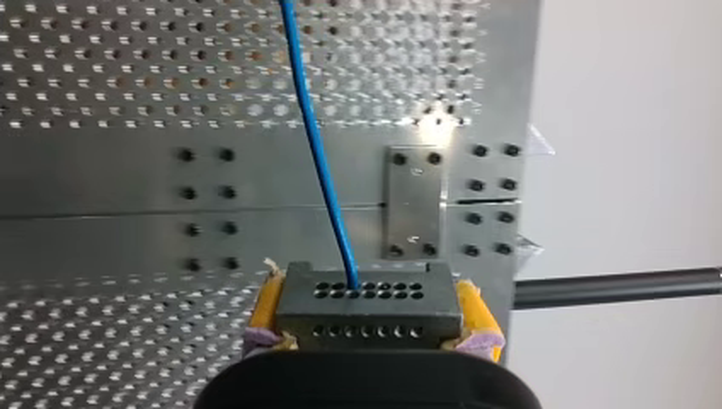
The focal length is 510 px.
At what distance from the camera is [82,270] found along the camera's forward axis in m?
0.41

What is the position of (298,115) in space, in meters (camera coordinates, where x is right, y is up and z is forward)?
(-0.051, 0.083, 0.408)

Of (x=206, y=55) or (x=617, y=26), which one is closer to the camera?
(x=206, y=55)

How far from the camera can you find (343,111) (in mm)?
413

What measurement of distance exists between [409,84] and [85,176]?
0.26m

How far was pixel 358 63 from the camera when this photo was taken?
406 millimetres

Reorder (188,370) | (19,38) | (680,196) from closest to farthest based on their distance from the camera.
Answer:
(19,38) < (188,370) < (680,196)

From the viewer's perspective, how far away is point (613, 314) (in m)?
0.54

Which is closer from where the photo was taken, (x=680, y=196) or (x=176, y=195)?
(x=176, y=195)

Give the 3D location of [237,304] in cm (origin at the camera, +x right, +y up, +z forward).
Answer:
(-10.7, -7.3, 43.9)

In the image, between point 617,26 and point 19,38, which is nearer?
point 19,38

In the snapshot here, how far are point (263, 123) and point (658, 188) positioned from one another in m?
0.39

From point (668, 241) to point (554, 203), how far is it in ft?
0.46

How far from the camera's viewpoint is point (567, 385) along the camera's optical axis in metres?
0.55

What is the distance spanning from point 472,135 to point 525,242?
128 mm

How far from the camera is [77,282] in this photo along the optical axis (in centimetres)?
40.9

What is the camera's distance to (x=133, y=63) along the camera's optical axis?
378 millimetres

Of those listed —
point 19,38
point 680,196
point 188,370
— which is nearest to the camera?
point 19,38

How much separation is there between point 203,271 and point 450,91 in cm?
25.3

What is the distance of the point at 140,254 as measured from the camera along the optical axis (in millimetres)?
413

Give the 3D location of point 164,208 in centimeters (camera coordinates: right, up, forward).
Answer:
(-15.8, 0.8, 40.8)

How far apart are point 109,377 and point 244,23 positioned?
31.0 cm

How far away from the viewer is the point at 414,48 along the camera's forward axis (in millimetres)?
410
